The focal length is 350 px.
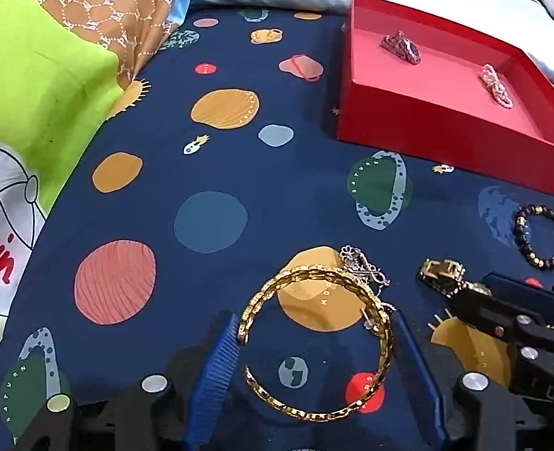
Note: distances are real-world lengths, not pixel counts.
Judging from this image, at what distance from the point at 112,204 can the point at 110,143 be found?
5.8 cm

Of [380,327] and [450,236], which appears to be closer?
[380,327]

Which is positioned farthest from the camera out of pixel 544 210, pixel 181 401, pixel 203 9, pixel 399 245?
pixel 203 9

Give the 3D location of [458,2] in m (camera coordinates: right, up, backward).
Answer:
(0.308, 0.397, -0.455)

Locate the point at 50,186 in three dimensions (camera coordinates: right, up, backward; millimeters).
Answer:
(-151, 25, -193)

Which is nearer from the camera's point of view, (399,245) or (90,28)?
(399,245)

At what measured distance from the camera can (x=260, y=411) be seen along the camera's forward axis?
13.4 cm

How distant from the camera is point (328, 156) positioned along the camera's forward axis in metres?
0.228

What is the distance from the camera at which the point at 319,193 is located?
0.207 metres

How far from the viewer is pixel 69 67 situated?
0.627 feet

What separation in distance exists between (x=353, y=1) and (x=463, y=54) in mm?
168

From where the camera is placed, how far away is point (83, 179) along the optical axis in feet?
0.664

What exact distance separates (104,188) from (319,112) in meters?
0.165

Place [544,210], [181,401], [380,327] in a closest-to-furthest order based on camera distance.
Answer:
[181,401] → [380,327] → [544,210]

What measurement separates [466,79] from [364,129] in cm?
21.7

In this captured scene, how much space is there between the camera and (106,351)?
0.142m

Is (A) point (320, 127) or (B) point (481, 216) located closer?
(B) point (481, 216)

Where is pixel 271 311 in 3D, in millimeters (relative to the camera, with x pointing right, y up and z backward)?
(-3, -41, -162)

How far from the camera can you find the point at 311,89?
0.904 ft

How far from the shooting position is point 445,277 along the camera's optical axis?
0.167m

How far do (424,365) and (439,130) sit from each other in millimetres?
182

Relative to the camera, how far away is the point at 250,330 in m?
0.156

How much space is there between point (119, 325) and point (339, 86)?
250mm
